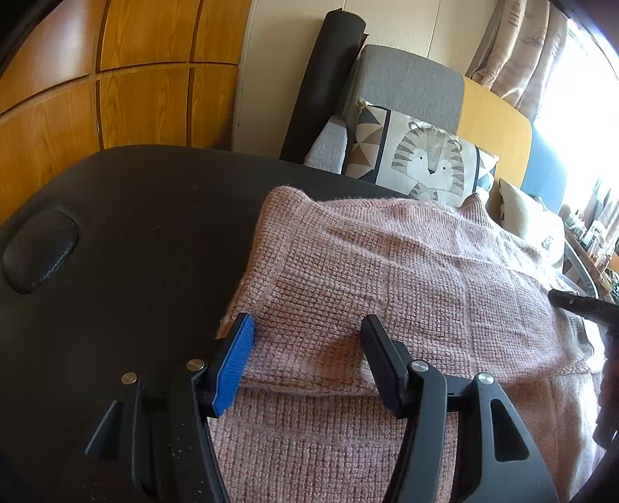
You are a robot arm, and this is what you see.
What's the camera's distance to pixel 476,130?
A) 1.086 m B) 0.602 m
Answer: B
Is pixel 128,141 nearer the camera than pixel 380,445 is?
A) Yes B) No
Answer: B
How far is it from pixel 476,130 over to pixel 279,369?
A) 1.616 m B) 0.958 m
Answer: B
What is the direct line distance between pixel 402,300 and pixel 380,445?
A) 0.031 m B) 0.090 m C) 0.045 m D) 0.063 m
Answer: B
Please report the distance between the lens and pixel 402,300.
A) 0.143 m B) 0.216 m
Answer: A
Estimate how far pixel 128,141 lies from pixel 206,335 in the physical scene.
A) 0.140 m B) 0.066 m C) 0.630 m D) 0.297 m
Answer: C
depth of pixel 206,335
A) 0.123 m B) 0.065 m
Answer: A
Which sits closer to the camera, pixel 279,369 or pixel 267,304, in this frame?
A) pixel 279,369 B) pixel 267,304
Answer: A
